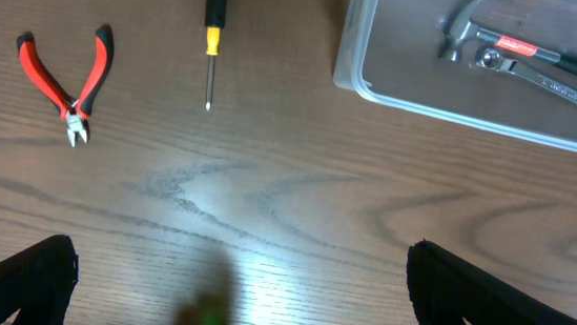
In the wrist camera image, what side-to-side and up-down translation aligns the tool tip with the hammer?
Answer:
right by 0.206 m; up by 0.023 m
Along the approach direction, how far must the gripper still advance to reach the wrench at (491, 61)?
Answer:
0.244 m
How far in the gripper's pointing direction does the hammer lie beyond the fingertips?
Answer:
0.254 m
Sideways adjustment for the wrench at (491, 61)?
Answer:
right by 0.232 m
